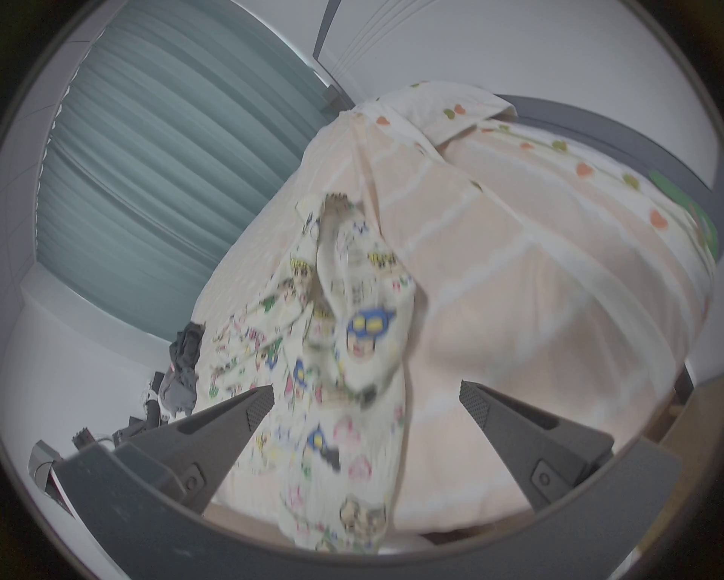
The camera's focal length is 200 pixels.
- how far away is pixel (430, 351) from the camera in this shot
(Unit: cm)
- about 15.9 cm
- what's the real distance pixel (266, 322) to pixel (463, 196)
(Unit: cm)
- about 35.2 cm
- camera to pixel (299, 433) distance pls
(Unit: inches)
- about 7.3 in
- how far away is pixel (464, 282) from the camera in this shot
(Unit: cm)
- about 16.3 cm
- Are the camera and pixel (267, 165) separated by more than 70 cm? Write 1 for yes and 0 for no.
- 1
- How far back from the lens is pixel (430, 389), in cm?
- about 14.5 cm
